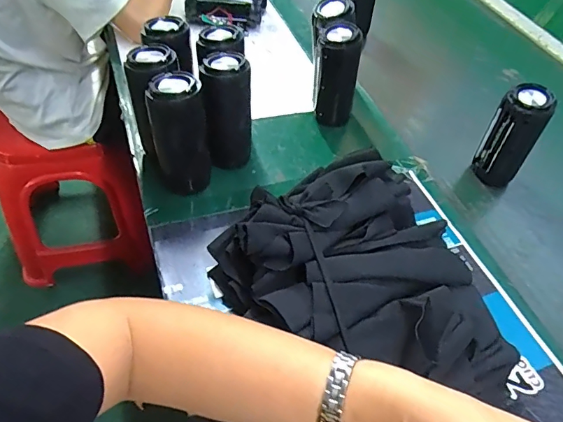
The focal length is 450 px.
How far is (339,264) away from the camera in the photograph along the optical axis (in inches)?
16.93

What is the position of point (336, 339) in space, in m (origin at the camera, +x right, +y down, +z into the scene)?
(0.048, 0.113, 0.393)

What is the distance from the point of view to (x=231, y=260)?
1.525ft

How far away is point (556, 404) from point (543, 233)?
0.798 ft

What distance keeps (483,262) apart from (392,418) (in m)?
0.351

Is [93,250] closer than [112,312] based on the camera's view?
No

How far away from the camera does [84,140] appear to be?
36.90 inches

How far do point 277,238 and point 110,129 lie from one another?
2.234ft

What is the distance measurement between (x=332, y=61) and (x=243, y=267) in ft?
1.039

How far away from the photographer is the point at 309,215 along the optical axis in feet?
1.456

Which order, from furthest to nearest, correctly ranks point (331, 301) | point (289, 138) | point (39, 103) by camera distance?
1. point (39, 103)
2. point (289, 138)
3. point (331, 301)

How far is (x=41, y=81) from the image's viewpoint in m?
0.844

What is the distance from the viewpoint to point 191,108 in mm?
516

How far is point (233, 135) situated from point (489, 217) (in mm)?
363

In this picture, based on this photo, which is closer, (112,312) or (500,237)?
(112,312)

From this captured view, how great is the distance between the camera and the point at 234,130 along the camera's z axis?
22.51 inches

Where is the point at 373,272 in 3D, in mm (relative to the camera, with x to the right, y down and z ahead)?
(89, 60, 432)

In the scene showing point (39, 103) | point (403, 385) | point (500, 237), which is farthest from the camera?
point (39, 103)

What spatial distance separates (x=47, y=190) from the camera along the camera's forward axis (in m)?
1.363

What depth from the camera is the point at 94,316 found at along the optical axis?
304 mm

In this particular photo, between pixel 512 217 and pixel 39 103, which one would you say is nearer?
pixel 512 217

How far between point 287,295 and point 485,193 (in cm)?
38.8

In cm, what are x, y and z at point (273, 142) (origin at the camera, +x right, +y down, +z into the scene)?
(-1.1, -10.0, 65.0)
